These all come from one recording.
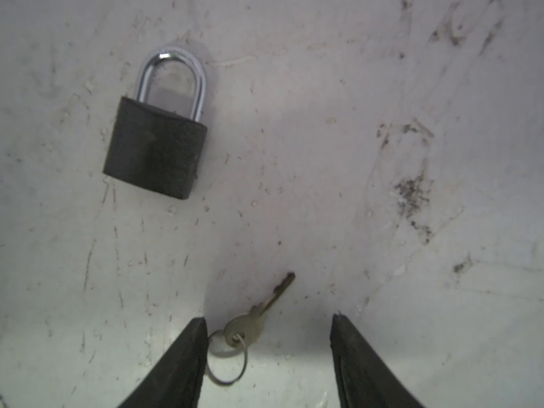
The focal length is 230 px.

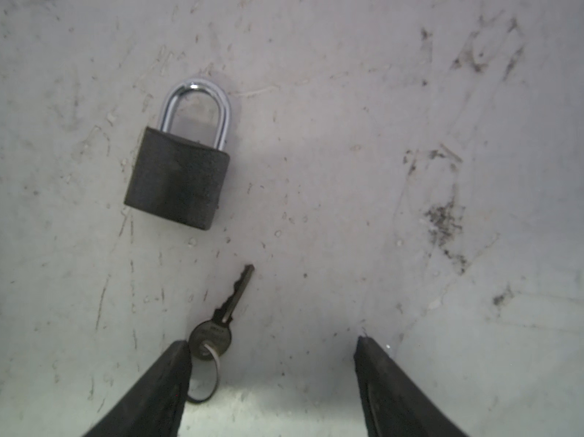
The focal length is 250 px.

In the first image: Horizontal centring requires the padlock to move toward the right.
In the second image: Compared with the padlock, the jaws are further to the right in the image.
